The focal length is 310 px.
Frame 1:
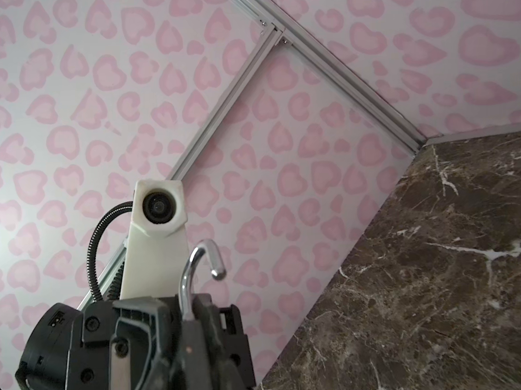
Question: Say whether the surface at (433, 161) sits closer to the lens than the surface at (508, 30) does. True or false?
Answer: False

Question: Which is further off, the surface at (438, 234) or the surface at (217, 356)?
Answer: The surface at (438, 234)

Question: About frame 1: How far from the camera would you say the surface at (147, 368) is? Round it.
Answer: 12cm

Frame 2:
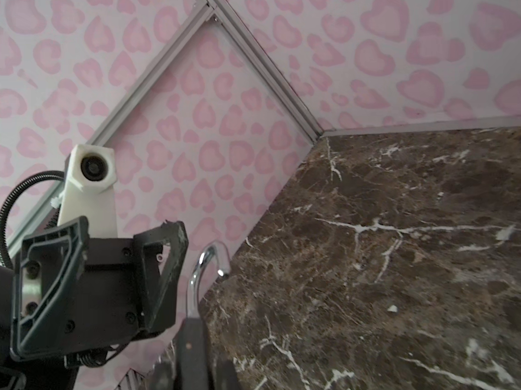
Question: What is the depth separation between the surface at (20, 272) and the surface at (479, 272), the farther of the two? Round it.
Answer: 25cm

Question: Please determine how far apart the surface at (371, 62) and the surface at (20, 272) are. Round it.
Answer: 62cm

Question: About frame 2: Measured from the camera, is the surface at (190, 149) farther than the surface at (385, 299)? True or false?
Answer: True

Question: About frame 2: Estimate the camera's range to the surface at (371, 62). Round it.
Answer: 61cm

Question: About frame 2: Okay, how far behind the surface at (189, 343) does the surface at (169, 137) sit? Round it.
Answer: 60cm

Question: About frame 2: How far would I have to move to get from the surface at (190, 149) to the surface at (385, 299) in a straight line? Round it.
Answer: 48cm

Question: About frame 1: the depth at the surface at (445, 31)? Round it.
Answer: 54cm

